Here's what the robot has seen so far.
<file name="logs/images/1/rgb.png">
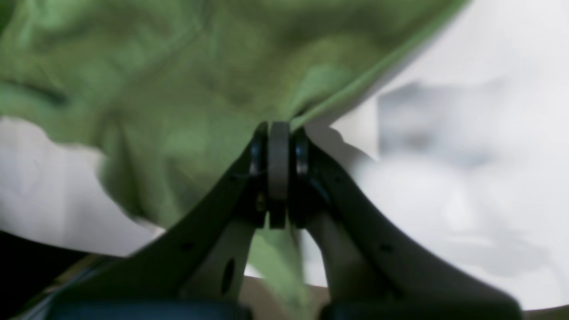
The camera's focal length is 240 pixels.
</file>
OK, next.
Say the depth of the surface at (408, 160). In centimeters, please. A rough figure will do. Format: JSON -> {"estimate_cm": 14}
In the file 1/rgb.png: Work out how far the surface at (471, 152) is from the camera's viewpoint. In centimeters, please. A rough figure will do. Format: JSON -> {"estimate_cm": 13}
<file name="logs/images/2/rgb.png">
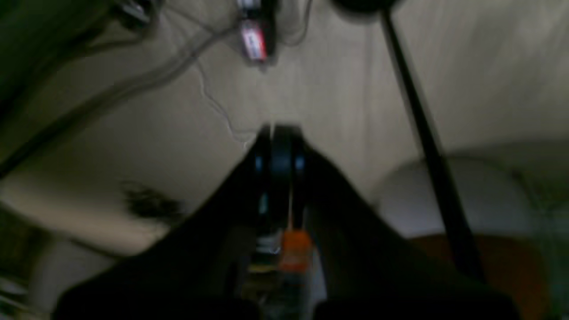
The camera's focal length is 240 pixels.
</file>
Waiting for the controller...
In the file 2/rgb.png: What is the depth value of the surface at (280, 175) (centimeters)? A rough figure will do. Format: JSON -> {"estimate_cm": 9}
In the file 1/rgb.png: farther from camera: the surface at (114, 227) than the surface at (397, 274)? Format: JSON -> {"estimate": true}
